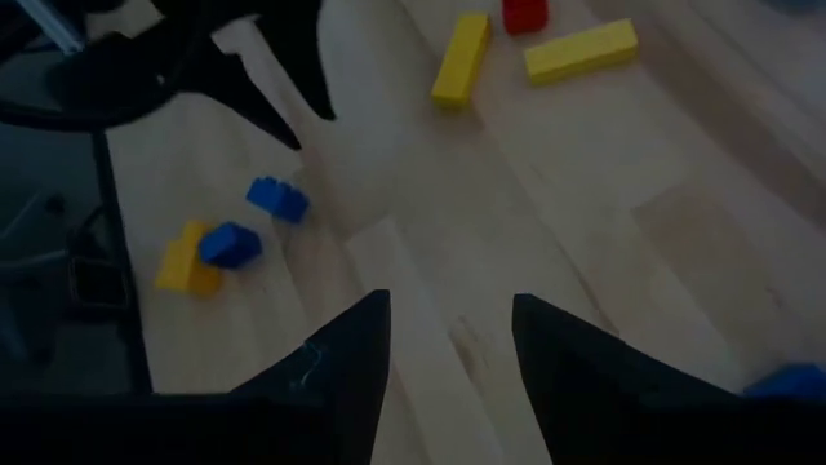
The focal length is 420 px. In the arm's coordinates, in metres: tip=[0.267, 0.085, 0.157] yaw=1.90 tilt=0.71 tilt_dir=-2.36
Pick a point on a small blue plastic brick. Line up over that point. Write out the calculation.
Small blue plastic brick: pixel (230, 244)
Where the gripper would land: (530, 331)
Offset right in the image ~ -0.210 m
Offset up in the image ~ 0.064 m
Image right, in the arm's axes = (cos(yaw), sin(yaw)) = (cos(1.90), sin(1.90)) = (-0.323, 0.946)
Image up, in the arm's axes = (-sin(yaw), cos(yaw)) = (-0.946, -0.323)
Move = offset right * image right + offset up * image up = -0.210 * (-0.323, 0.946) + 0.064 * (-0.946, -0.323) = (0.007, -0.219) m
New position = tip + move = (0.267, 0.085) + (0.007, -0.219) = (0.274, -0.134) m
Length of the move = sqrt(0.007**2 + (-0.219)**2) = 0.219 m
Lined up before moving (within 0.02 m)? 0.219 >= 0.02, so no
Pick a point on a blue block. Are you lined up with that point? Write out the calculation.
Blue block: pixel (795, 381)
Where the gripper would land: (530, 331)
Offset right in the image ~ 0.126 m
Offset up in the image ~ -0.026 m
Image right, in the arm's axes = (cos(yaw), sin(yaw)) = (cos(1.90), sin(1.90)) = (-0.323, 0.946)
Image up, in the arm's axes = (-sin(yaw), cos(yaw)) = (-0.946, -0.323)
Move = offset right * image right + offset up * image up = 0.126 * (-0.323, 0.946) + (-0.026) * (-0.946, -0.323) = (-0.016, 0.128) m
New position = tip + move = (0.267, 0.085) + (-0.016, 0.128) = (0.251, 0.213) m
Length of the move = sqrt((-0.016)**2 + 0.128**2) = 0.129 m
Lined up (within 0.02 m)? 0.129 >= 0.02, so no
